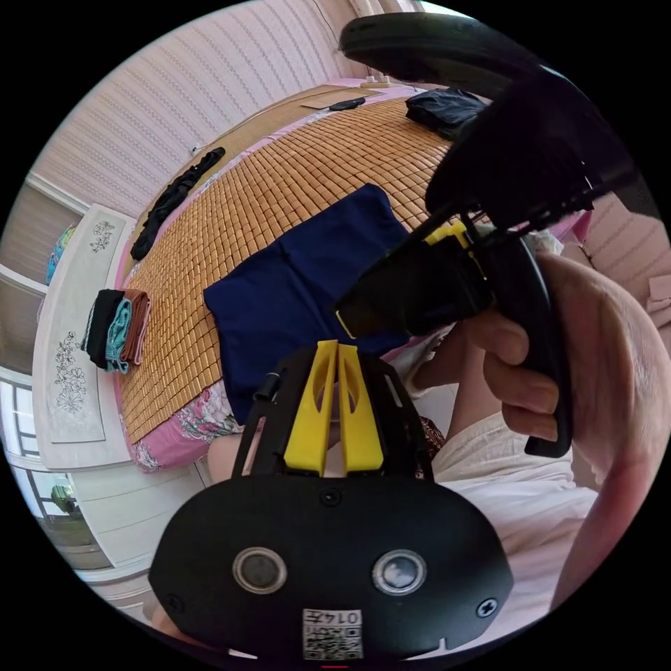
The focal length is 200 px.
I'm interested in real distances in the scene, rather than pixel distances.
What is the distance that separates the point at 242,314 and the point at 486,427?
0.527m

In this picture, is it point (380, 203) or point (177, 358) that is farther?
point (177, 358)

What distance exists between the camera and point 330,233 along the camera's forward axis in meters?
0.402

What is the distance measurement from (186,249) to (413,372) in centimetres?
112.0

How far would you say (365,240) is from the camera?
0.373 m

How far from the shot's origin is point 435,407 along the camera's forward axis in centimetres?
85.0

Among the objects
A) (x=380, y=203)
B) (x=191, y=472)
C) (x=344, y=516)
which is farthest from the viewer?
(x=191, y=472)

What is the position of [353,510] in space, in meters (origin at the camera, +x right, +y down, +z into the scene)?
(0.004, 0.046, 0.042)

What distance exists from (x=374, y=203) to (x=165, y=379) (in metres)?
0.811

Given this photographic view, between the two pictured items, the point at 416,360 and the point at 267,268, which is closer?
the point at 267,268

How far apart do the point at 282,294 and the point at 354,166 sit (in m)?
0.470

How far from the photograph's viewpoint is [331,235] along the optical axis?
401mm

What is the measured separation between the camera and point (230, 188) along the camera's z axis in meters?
0.617

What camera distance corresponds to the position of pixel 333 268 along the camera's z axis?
1.270ft

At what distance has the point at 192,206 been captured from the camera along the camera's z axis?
2.278ft

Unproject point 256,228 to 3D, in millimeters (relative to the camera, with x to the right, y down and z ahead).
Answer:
(-248, -346, 512)

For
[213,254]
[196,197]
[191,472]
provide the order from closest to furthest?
[213,254] → [196,197] → [191,472]

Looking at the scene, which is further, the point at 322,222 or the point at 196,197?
the point at 196,197

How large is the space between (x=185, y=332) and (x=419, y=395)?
38.64 inches

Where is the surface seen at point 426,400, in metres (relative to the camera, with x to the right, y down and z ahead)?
(0.432, 0.283, 0.870)

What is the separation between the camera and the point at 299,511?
41mm

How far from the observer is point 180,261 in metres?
0.597
